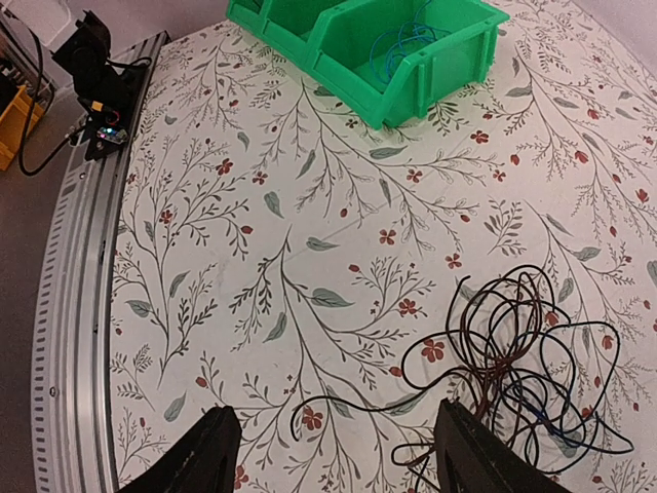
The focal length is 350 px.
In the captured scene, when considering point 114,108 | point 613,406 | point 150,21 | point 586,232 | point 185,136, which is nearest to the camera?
point 613,406

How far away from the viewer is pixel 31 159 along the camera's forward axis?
45.4 cm

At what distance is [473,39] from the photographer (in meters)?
0.267

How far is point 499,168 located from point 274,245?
206 mm

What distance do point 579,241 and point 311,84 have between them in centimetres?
31.6

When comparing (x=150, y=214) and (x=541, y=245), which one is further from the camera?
(x=150, y=214)

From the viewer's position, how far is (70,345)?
28.0 centimetres

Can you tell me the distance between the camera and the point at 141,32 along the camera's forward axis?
0.529m

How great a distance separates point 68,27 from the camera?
284mm

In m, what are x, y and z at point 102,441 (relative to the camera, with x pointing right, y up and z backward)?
(-0.204, -0.176, -0.233)

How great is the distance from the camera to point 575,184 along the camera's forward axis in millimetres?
258

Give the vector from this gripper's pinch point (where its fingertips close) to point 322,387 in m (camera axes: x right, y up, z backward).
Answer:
(-0.006, -0.047, -0.137)

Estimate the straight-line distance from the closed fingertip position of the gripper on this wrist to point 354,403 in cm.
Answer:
14.1

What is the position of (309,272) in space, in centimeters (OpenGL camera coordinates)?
(-1.6, -2.2, -27.0)

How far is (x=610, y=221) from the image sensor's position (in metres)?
0.237

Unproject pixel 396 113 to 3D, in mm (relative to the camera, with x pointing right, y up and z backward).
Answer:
(60, 118, -298)

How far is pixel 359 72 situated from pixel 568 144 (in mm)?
234

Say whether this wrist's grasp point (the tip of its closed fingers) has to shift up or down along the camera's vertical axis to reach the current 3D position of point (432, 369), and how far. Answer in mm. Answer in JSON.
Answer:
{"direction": "down", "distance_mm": 33}

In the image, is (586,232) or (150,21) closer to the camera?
(586,232)

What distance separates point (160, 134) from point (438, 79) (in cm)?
32.5

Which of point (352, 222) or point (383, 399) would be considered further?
point (352, 222)

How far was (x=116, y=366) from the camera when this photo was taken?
263 millimetres

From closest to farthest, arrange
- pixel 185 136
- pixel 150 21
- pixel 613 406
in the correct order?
pixel 613 406 → pixel 185 136 → pixel 150 21

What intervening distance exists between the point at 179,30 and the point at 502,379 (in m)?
0.737

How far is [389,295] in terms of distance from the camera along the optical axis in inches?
9.87

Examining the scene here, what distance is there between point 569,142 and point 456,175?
132mm

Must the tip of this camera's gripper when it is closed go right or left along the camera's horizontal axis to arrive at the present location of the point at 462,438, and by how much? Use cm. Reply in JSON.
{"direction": "right", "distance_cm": 3.2}
